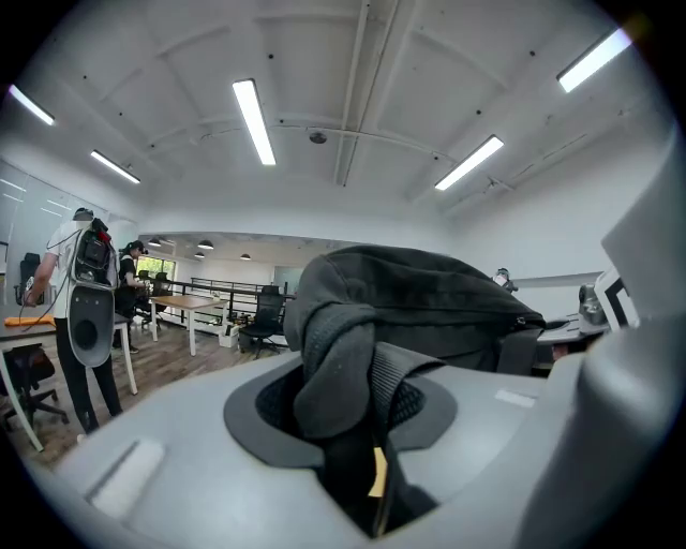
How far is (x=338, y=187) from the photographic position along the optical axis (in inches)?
133.21

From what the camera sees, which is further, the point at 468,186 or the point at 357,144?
the point at 468,186

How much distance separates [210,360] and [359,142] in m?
4.046

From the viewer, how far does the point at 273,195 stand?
3152mm

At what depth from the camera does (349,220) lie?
3.350 m

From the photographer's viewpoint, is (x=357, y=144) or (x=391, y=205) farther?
(x=391, y=205)

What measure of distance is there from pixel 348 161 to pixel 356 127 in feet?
2.495

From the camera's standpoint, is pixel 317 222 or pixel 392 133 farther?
pixel 317 222

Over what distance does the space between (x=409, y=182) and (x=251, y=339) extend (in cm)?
459.8

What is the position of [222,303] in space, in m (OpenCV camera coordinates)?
(-2.131, 0.572, 2.560)

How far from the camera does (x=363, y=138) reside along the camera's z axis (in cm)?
208.2

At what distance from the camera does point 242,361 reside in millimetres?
2027

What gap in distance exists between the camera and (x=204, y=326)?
2732 millimetres

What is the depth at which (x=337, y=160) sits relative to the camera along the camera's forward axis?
2639 millimetres

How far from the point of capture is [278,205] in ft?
10.348

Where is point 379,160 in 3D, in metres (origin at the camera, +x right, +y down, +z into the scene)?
(0.784, -2.159, 2.684)

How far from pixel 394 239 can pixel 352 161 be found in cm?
184.6
